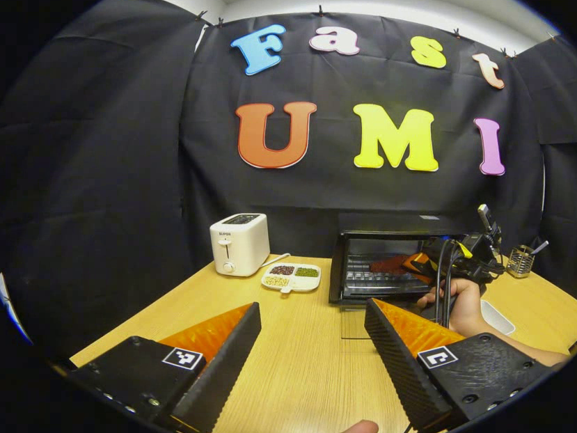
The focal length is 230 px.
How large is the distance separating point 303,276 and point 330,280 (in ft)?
0.465

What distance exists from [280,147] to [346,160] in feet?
0.837

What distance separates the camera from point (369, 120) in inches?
28.65

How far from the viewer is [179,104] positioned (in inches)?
28.06

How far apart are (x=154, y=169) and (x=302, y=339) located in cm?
74.6

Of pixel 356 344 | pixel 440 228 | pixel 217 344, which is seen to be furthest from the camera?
pixel 440 228

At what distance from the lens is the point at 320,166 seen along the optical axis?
0.791 meters

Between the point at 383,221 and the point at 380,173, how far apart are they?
0.329 meters

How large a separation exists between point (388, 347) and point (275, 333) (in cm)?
34.8

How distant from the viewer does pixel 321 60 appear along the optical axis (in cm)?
70.8

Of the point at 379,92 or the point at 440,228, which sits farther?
the point at 379,92

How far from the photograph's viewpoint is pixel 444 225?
442mm

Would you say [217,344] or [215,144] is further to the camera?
[215,144]

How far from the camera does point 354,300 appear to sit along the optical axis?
45.0cm

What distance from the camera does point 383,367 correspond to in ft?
0.842

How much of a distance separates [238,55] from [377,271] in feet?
3.718

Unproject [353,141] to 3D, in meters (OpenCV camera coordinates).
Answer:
(0.237, -0.315, 0.754)

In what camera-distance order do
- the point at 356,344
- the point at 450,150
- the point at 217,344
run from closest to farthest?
1. the point at 217,344
2. the point at 356,344
3. the point at 450,150

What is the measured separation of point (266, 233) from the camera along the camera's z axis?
0.744m

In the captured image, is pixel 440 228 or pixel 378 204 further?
pixel 378 204

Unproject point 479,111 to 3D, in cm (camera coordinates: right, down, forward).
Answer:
(81.8, -53.0, 59.2)

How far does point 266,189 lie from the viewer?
0.832m

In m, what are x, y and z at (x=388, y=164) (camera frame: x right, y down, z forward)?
(0.367, -0.220, 0.747)
